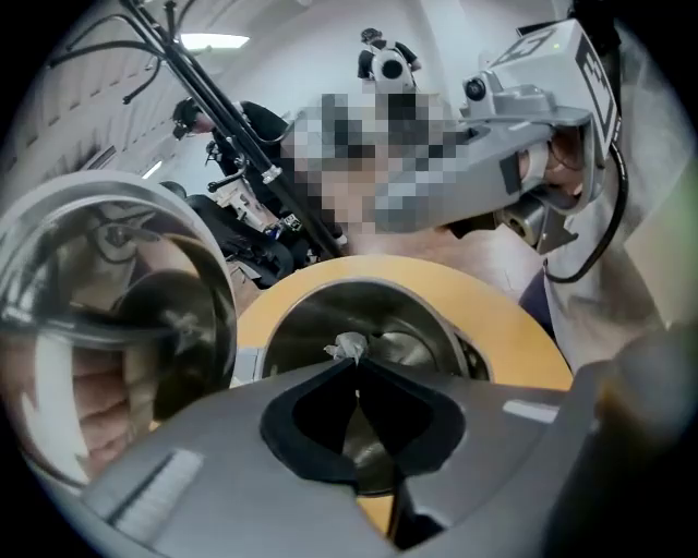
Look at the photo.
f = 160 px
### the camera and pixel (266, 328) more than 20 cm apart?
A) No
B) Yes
B

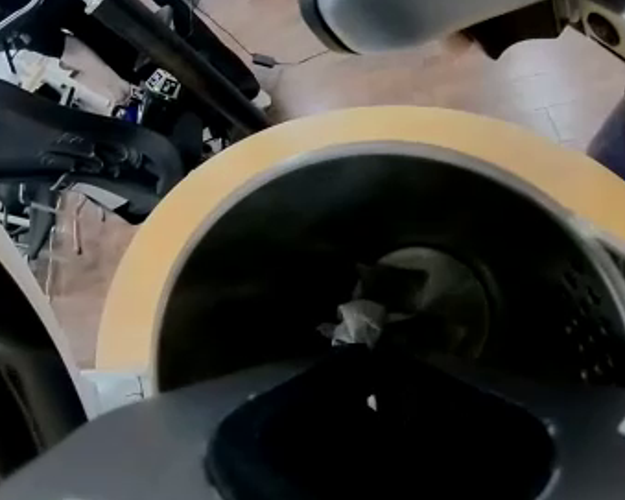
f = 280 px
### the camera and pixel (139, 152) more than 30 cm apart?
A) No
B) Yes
B

